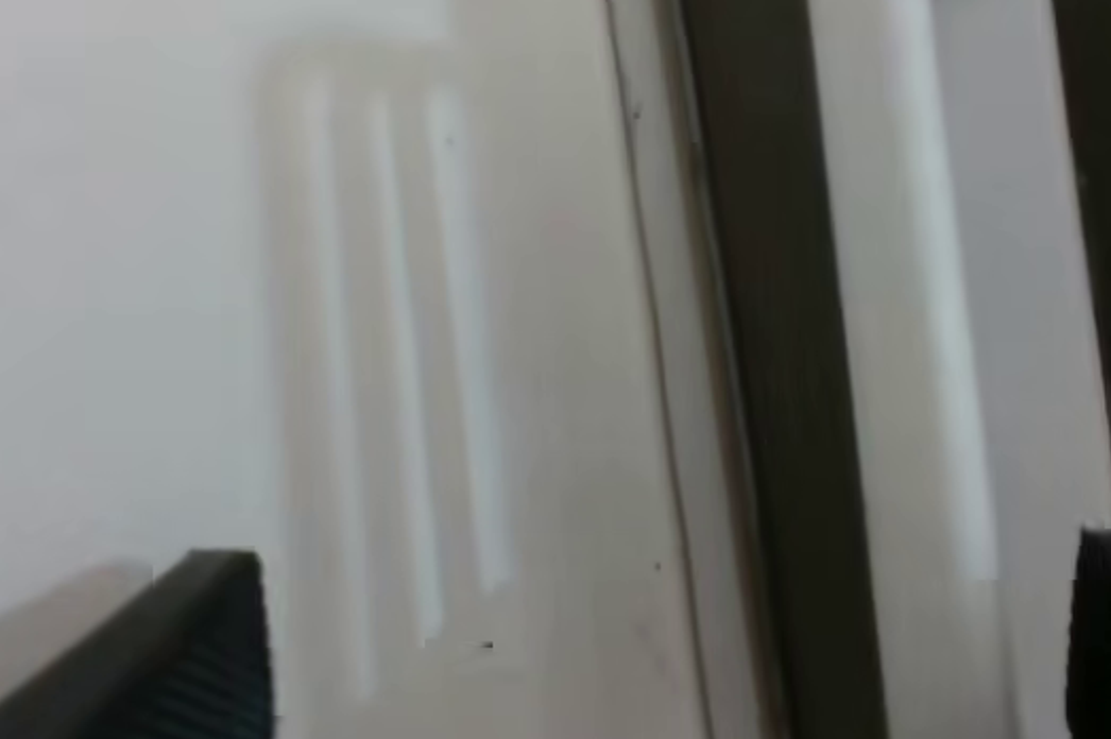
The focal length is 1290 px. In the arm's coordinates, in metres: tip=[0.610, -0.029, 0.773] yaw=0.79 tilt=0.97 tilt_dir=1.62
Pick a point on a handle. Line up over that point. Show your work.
Handle: pixel (948, 234)
Going straight down, the gripper lands at: (420, 603)
Offset right in the image ≈ 0.013 m
Offset up in the image ≈ 0.032 m
Image right, in the arm's axes = (cos(yaw), sin(yaw)) = (cos(0.79), sin(0.79)) = (0.704, 0.710)
Image up, in the arm's axes = (-sin(yaw), cos(yaw)) = (-0.710, 0.704)
Move = offset right · image right + offset up · image up = 0.013 · (0.704, 0.710) + 0.032 · (-0.710, 0.704) = (-0.014, 0.032) m
Target = tip + move = (0.610, -0.029) + (-0.014, 0.032) = (0.596, 0.003) m
Distance to move = √((-0.014)² + 0.032²) = 0.035 m
Lined up before the move (within 0.02 m)? 0.035 ≥ 0.02, so no
